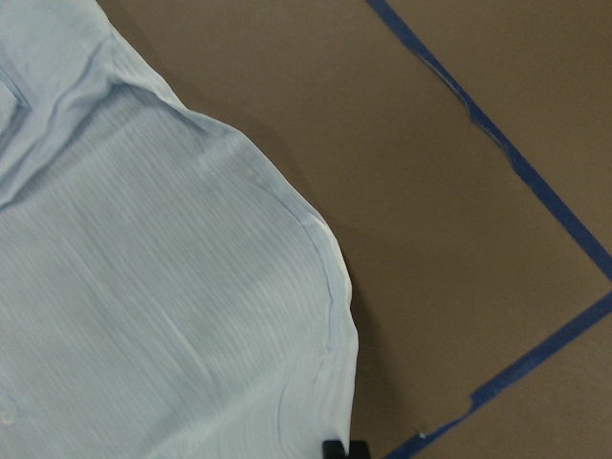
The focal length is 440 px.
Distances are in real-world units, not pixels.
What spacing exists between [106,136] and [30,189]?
0.256ft

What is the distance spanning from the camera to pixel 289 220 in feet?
1.019

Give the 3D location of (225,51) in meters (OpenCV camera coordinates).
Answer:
(-0.059, -0.128, 0.321)

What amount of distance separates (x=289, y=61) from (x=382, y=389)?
0.774 ft

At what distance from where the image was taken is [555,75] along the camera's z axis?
281mm

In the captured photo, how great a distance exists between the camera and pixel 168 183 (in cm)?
32.4

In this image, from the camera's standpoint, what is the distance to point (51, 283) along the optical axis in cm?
34.2

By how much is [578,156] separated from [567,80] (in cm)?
4.9

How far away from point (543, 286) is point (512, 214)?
5.0 centimetres

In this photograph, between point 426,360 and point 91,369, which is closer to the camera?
point 426,360

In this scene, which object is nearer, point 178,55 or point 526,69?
point 526,69

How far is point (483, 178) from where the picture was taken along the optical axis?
28.8 centimetres

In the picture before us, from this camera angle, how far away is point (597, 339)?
0.276 meters

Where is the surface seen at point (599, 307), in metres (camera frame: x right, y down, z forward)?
(0.183, 0.050, 0.276)

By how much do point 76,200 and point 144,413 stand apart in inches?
6.63

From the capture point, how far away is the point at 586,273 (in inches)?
10.92

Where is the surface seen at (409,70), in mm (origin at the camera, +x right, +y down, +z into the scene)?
(69, -106, 297)

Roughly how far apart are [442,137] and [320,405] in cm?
18.7

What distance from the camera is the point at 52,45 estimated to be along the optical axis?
1.090 feet

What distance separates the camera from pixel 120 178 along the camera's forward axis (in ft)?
1.087
